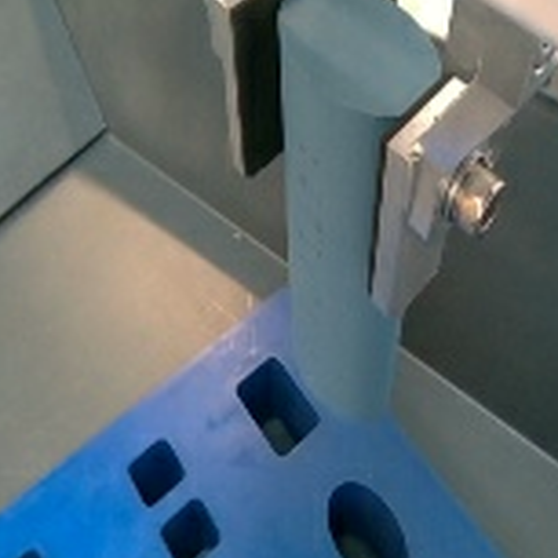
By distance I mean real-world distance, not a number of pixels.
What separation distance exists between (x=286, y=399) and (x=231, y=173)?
0.153 metres

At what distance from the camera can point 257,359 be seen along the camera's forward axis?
325mm

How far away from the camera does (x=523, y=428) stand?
35.2cm

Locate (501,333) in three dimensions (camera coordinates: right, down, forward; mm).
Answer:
(136, 25, 342)

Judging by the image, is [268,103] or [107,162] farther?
[107,162]

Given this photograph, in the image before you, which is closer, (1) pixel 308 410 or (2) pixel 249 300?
(1) pixel 308 410

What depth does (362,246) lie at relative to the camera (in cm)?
14.2

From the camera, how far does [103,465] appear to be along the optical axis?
0.293 meters

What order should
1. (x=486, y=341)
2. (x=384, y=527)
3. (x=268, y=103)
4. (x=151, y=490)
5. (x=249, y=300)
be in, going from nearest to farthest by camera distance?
(x=268, y=103)
(x=384, y=527)
(x=151, y=490)
(x=486, y=341)
(x=249, y=300)

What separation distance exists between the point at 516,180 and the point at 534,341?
75 mm

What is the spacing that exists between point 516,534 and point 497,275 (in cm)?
11.5

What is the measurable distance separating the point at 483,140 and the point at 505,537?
269 millimetres

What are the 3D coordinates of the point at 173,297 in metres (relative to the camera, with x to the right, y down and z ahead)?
(-0.076, 0.010, 0.413)

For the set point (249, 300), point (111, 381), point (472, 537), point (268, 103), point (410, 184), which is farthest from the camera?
point (249, 300)

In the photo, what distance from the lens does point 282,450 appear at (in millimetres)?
351

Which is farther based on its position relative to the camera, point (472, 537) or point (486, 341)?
point (486, 341)

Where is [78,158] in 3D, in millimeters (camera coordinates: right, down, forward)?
(-168, -76, 490)

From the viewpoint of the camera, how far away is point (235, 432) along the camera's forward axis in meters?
0.302

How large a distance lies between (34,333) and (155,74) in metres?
0.172

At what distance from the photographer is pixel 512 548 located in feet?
1.040

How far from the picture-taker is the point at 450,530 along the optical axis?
27.2 centimetres

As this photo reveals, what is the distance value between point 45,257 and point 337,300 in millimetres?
338

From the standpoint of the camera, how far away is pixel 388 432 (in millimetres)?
300
